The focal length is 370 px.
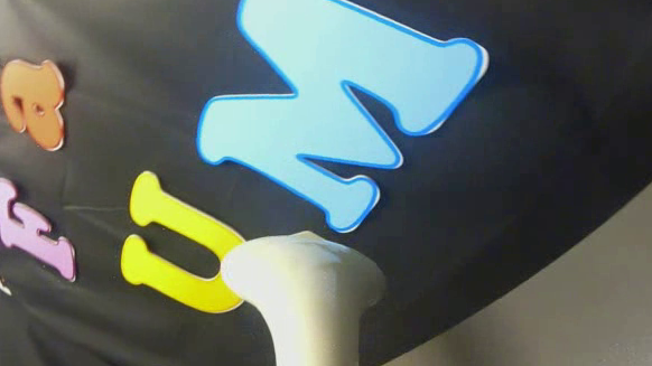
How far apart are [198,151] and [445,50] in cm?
38.2

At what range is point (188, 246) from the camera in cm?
62.6

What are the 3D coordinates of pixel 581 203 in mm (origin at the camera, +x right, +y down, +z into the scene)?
(358, 13, 427)

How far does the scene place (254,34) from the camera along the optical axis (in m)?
0.438

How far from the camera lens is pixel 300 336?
0.124 metres

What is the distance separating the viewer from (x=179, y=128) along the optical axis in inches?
20.79

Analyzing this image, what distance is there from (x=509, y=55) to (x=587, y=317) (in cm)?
35.7

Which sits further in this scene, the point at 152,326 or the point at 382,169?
the point at 152,326

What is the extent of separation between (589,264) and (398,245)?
0.377m

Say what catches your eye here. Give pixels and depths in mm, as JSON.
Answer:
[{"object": "steamer", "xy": [314, 359], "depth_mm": 117}]

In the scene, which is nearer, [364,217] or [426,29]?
[426,29]

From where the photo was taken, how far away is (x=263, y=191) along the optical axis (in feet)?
1.794

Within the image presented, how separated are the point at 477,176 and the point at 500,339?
1.007 ft

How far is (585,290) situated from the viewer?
0.156 metres

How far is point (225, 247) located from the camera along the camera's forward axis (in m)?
0.607

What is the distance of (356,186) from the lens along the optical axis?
50.8 centimetres

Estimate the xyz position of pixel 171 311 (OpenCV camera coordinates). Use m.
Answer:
(-0.342, 0.312, 0.709)

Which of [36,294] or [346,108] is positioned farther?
[36,294]
